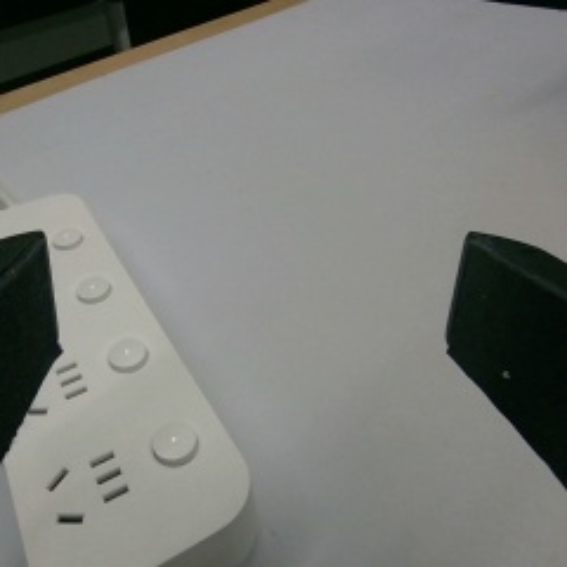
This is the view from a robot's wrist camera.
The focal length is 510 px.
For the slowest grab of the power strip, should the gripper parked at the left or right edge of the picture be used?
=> Right.
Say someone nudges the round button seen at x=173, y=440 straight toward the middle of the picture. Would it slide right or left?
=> Right.
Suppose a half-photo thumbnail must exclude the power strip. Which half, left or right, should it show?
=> Right.
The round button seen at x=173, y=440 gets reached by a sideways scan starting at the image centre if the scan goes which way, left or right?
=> Left.
